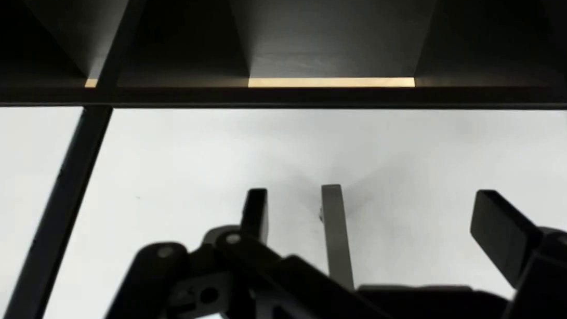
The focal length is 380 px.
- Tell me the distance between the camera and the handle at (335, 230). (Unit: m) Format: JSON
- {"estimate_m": 0.203}
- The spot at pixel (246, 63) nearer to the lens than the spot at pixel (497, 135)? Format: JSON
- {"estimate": false}
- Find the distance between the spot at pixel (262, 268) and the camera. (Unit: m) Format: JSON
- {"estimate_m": 0.095}
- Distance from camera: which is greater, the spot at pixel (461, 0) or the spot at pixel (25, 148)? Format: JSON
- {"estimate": "spot at pixel (461, 0)"}
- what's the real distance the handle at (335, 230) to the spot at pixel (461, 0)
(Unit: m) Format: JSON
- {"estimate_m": 0.437}
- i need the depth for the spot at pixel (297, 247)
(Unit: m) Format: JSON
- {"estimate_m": 0.230}
